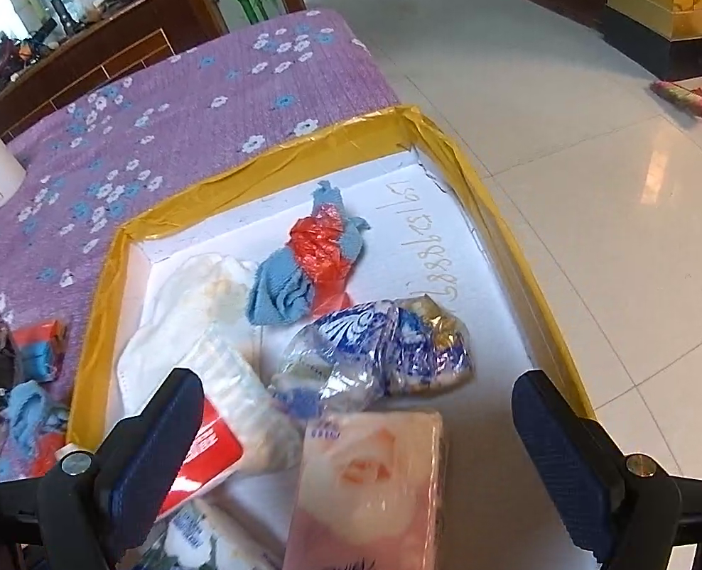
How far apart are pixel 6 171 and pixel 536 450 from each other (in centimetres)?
74.1

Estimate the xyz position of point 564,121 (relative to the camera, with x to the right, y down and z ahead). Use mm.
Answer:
(785, -587, 1382)

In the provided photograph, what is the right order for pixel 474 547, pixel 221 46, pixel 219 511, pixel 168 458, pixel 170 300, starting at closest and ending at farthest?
pixel 168 458 → pixel 474 547 → pixel 219 511 → pixel 170 300 → pixel 221 46

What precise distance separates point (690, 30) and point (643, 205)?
1.01m

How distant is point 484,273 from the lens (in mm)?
213

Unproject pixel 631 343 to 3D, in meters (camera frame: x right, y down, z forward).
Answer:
(0.678, 0.155, 0.897)

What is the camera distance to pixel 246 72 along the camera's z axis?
49.6 centimetres

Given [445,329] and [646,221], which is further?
[646,221]

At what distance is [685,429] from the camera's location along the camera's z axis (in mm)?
740

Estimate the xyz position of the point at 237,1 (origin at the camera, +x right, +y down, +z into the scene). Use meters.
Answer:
(-0.359, -0.877, 1.117)

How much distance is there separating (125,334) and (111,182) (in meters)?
0.25

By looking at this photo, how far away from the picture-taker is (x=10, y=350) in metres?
0.24

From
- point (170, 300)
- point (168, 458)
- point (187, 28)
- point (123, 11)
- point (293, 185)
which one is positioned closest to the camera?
point (168, 458)

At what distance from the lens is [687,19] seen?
114.6cm

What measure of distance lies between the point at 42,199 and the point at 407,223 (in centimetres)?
50.7

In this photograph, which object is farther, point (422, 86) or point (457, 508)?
point (422, 86)

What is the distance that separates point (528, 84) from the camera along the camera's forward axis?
1.57 m

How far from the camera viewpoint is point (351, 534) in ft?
0.45

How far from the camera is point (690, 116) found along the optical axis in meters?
1.22

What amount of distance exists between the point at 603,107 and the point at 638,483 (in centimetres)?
174.6

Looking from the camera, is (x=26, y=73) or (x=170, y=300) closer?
(x=170, y=300)

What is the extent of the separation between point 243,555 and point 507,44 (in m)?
2.25

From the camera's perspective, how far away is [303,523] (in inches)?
5.78
